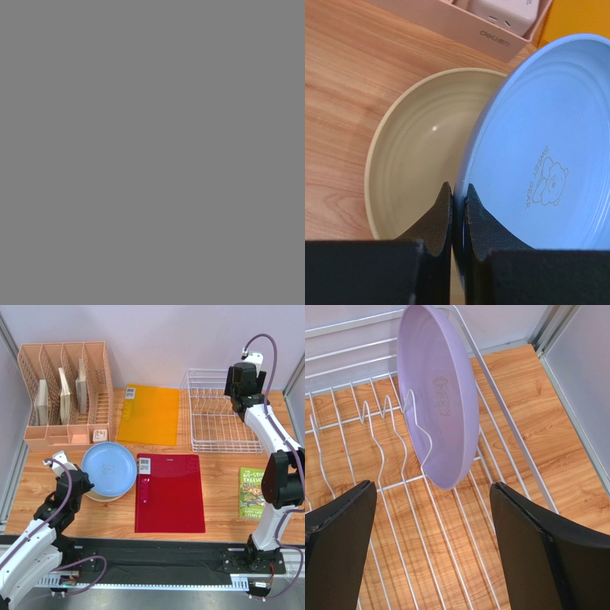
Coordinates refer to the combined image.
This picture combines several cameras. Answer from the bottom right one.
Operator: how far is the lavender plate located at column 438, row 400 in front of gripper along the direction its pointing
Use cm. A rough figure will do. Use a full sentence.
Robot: The lavender plate located at column 438, row 400 lies ahead of the gripper tips, along the gripper axis, by 17cm.
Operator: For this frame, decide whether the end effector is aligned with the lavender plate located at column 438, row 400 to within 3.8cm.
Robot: No.
